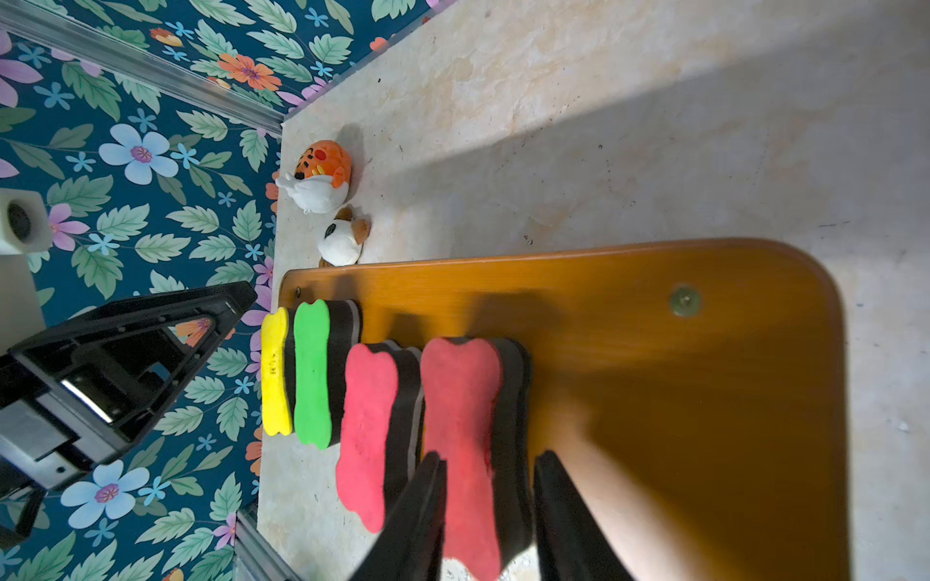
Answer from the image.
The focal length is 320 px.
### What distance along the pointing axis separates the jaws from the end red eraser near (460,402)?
I'd say 18 mm.

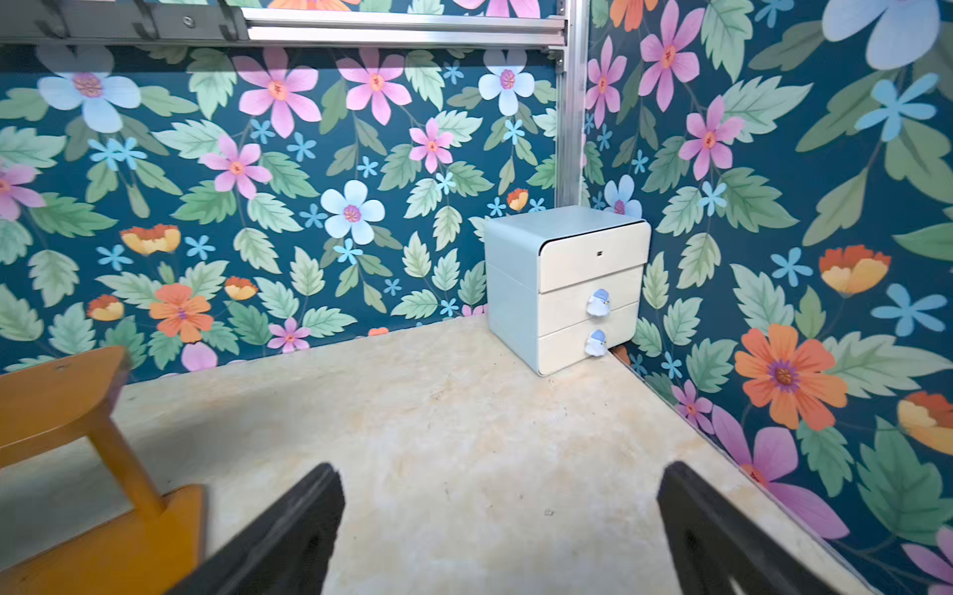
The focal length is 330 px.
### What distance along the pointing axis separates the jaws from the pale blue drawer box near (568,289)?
I'd say 287 mm.

